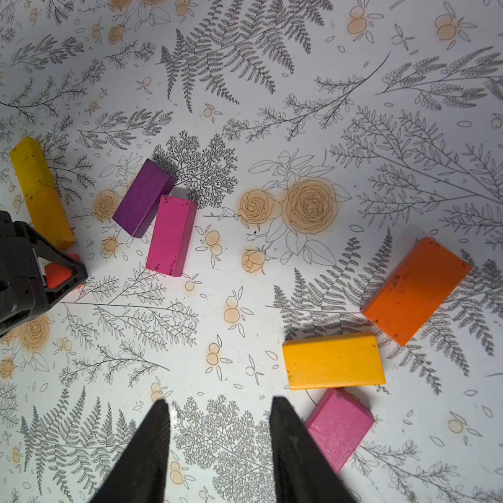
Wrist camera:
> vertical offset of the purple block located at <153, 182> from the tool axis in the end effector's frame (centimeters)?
3.1 centimeters up
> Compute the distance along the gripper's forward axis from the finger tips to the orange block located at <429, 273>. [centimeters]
approx. 8.9 centimeters
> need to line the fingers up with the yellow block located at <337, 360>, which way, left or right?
right
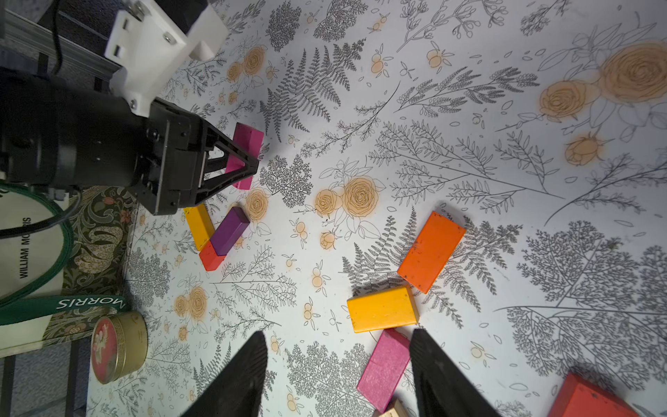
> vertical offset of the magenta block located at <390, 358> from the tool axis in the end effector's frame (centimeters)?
11.1 centimeters down
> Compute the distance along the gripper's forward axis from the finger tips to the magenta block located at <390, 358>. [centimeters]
approx. 6.7 centimeters
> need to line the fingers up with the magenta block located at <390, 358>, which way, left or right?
right
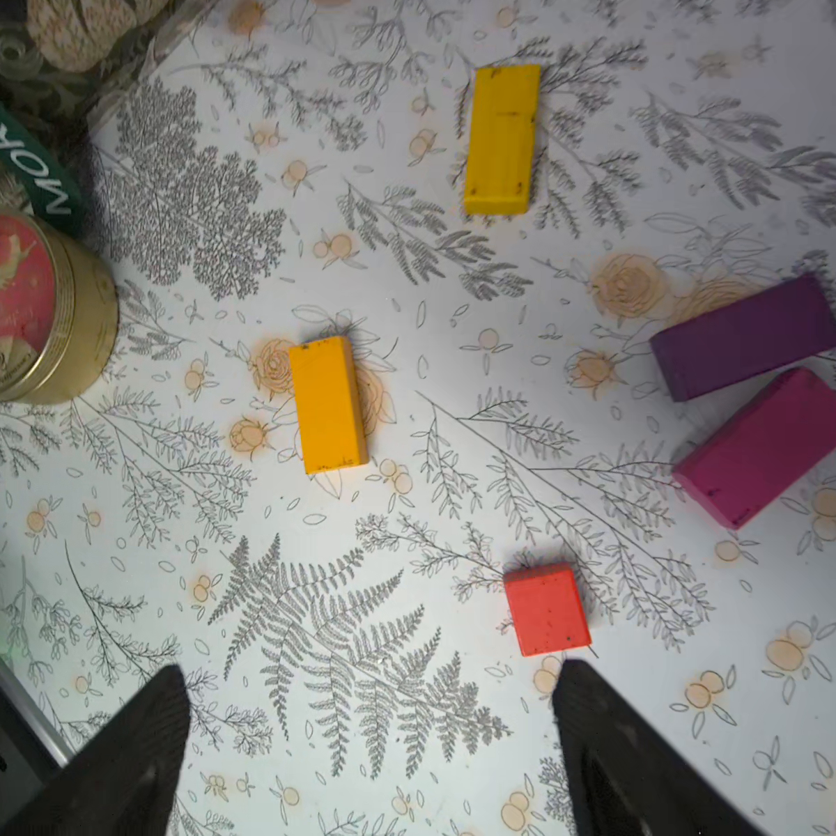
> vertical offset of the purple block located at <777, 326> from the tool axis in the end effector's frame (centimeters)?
3.6 centimeters up
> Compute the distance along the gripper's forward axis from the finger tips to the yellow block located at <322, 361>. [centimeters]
approx. 15.7 centimeters
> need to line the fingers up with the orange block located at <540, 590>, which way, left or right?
right
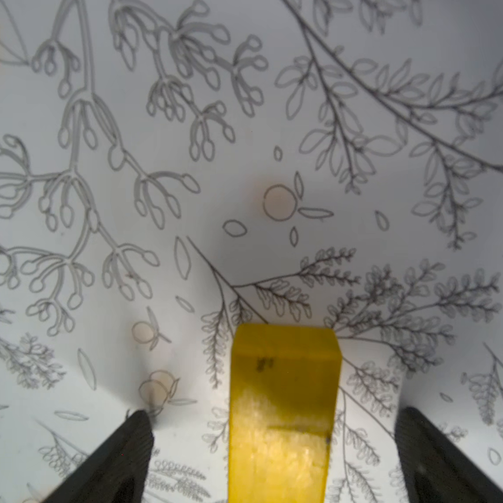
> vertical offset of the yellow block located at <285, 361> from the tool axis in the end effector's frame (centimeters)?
3.1 centimeters up
